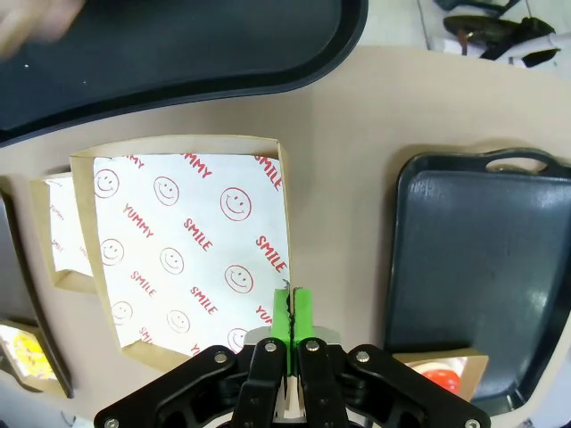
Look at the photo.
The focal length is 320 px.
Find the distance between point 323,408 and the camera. 7.3 centimetres
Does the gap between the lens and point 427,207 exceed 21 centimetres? yes
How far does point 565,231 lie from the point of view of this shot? 29.8 centimetres
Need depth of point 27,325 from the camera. 39.6 centimetres
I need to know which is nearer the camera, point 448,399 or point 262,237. point 448,399
